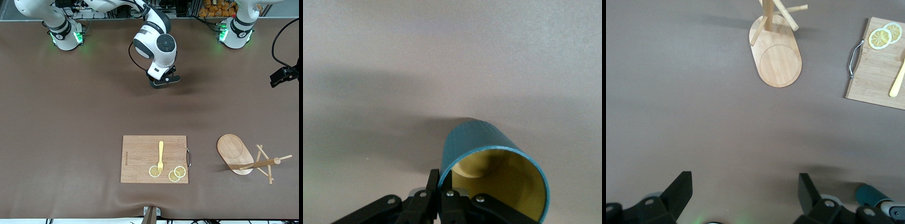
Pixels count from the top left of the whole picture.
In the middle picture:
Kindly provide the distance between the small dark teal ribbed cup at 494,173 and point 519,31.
Approx. 16 cm.
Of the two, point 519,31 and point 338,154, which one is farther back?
Point 338,154.
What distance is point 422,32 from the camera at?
Approx. 20 cm.
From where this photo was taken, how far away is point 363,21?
Approx. 19 cm.
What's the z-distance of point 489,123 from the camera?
Approx. 23 cm.
